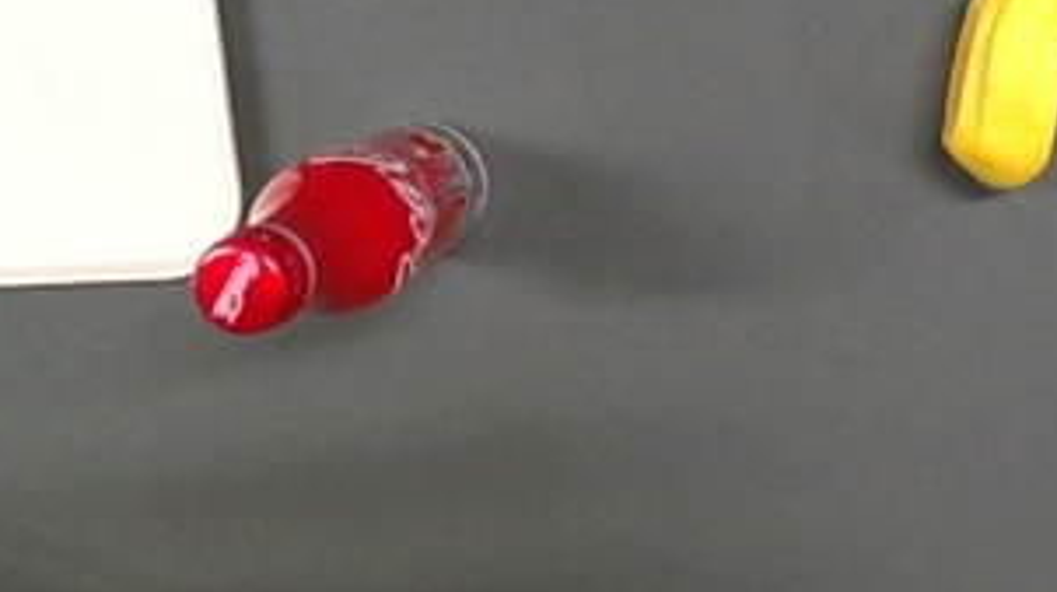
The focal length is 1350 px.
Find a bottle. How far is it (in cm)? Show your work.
Pixel: (344, 225)
Edges: (312, 155), (365, 308)
Apparent size = √((365 - 312)² + (308 - 155)²) = 162 px
Physical size ≈ 5.1 cm
Depth = focal length × physical size / apparent size = 1350 × 5.1 / 162 = 42.5 cm
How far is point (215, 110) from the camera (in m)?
0.531
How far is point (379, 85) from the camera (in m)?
0.527
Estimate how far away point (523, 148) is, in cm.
53.0
